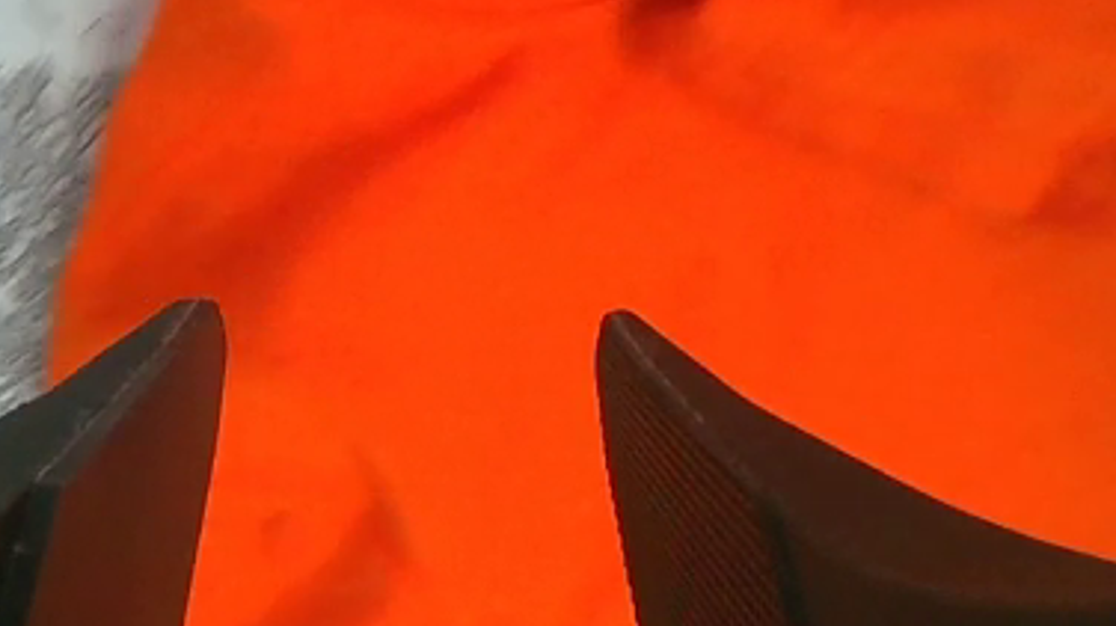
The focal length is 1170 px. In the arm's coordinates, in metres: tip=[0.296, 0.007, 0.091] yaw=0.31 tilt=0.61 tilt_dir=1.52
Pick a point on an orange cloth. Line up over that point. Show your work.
Orange cloth: pixel (880, 19)
Where the gripper would land: (310, 172)
Gap right in the picture ≈ 0.112 m
Gap up in the picture ≈ 0.026 m
Picture right, in the arm's axes = (cos(yaw), sin(yaw)) = (cos(0.31), sin(0.31)) = (0.952, 0.305)
Picture up, in the arm's axes = (-sin(yaw), cos(yaw)) = (-0.305, 0.952)
Move = gap right * picture right + gap up * picture up = 0.112 * (0.952, 0.305) + 0.026 * (-0.305, 0.952) = (0.099, 0.059) m
Target = tip + move = (0.296, 0.007) + (0.099, 0.059) = (0.395, 0.066) m
Length of the move = sqrt(0.099^2 + 0.059^2) = 0.115 m
Lined up already (within 0.02 m)? 0.115 >= 0.02, so no
